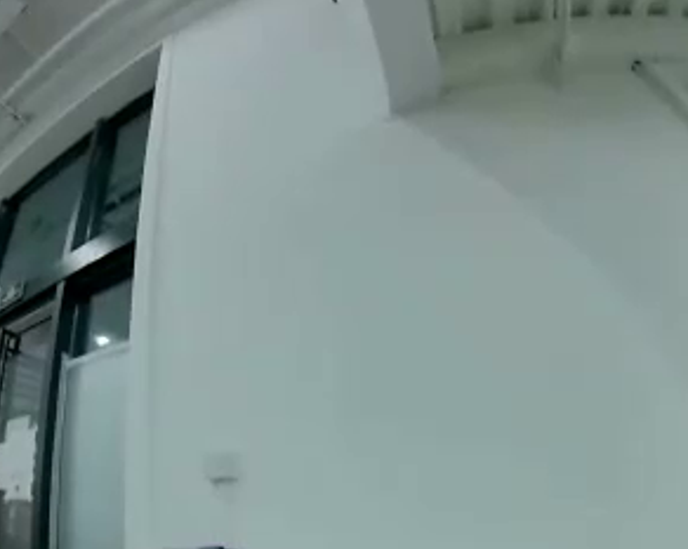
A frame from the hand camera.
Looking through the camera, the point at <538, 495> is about 71.6 cm away.
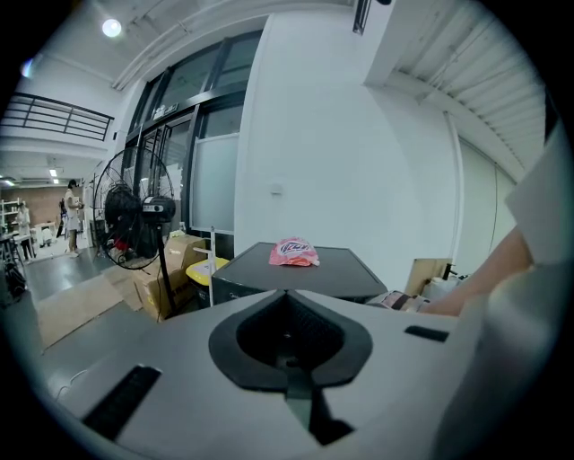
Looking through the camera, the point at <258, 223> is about 115.7 cm away.
